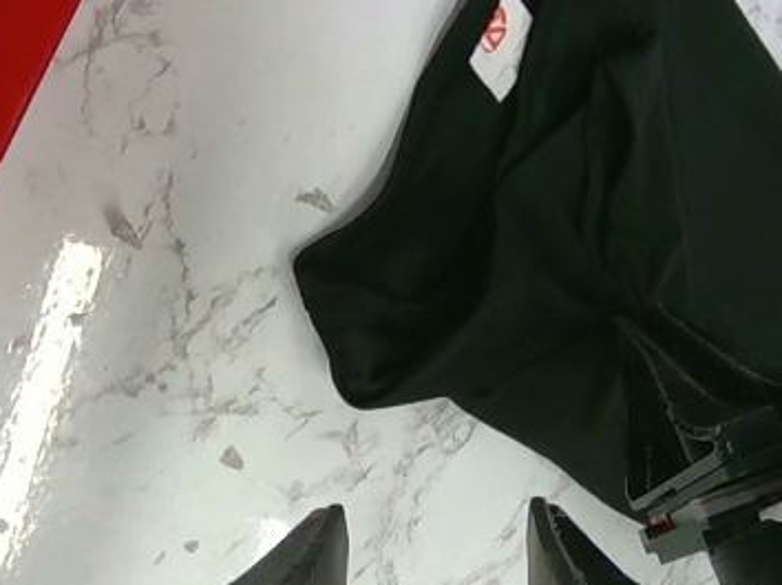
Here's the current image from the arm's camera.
The cloth at column 628, row 252 left of the gripper? Write 1 for yes and 0 for no. Answer: 0
The small white label left of the gripper? Write 1 for yes and 0 for no. Answer: 0
Camera-to-small white label range? Answer: about 305 mm
how far ahead along the gripper direction is the cloth at column 628, row 252 Answer: about 208 mm
